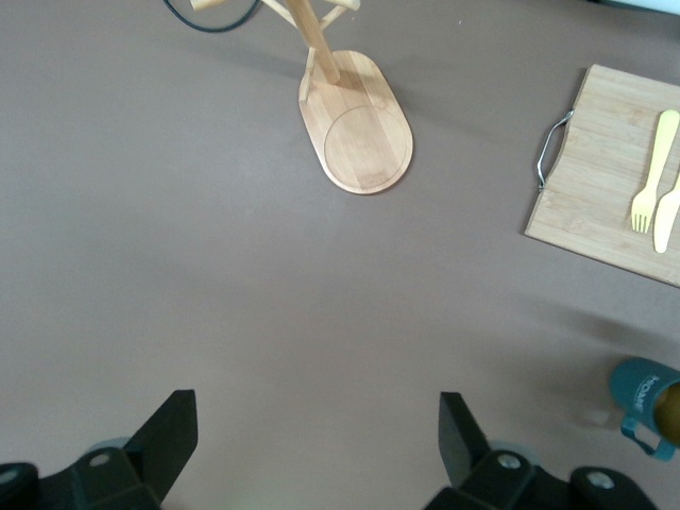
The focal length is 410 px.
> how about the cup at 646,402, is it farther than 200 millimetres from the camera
yes
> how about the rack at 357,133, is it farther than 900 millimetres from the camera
no
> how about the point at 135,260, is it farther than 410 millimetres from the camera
yes
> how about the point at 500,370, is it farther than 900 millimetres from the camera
no
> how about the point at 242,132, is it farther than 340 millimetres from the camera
yes
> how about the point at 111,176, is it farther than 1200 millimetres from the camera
no
